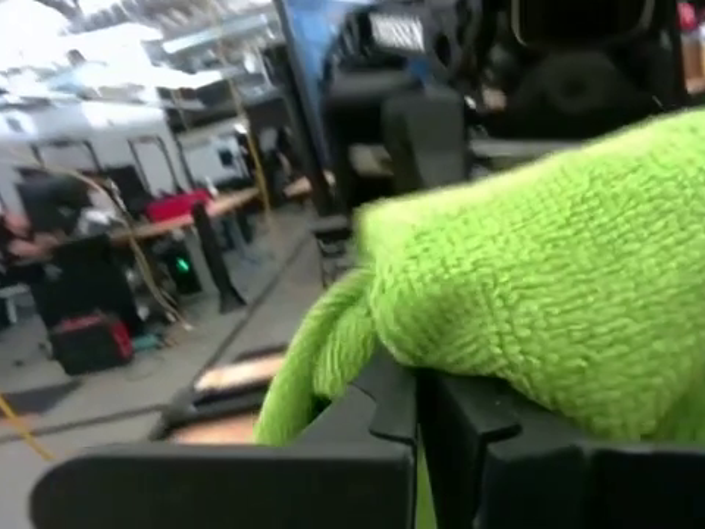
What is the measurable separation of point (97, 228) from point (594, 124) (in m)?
4.363

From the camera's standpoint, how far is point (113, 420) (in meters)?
2.768

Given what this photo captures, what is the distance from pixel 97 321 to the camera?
355.0 centimetres

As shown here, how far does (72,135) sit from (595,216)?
18.975 feet

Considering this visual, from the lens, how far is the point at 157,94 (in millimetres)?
5030

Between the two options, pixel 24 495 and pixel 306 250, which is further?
pixel 306 250

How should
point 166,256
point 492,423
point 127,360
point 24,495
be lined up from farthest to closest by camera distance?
point 166,256 > point 127,360 > point 24,495 > point 492,423

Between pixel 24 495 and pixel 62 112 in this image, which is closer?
pixel 24 495

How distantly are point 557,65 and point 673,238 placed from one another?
0.120 metres

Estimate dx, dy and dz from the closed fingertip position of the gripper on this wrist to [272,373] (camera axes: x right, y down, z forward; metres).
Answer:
(-0.139, 0.151, 0.640)

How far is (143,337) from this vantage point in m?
3.845

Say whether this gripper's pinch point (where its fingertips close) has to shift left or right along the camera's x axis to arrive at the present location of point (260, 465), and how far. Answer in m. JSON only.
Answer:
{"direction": "left", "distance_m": 0.022}

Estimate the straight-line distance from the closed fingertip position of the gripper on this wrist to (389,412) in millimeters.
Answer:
45

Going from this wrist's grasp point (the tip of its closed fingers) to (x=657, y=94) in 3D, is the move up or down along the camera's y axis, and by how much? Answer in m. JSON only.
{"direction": "up", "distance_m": 0.079}

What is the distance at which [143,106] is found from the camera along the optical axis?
502.2 centimetres

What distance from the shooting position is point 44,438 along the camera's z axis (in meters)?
2.788

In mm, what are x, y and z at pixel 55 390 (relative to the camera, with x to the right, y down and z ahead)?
(-2150, 910, 3505)

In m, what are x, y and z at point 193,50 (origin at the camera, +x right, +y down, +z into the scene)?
(-1.653, -2.222, 5.020)

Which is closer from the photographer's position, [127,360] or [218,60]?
[127,360]

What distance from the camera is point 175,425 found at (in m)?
0.689

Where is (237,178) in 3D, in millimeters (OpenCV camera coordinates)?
(-1251, -936, 5258)

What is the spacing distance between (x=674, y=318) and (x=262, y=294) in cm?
442.7

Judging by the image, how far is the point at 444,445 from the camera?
7.9 centimetres

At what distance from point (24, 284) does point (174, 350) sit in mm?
1486

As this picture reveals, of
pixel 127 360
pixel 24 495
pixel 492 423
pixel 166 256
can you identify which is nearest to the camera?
pixel 492 423

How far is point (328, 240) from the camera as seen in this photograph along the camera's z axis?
1248 mm

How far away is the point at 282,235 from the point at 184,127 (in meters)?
1.543
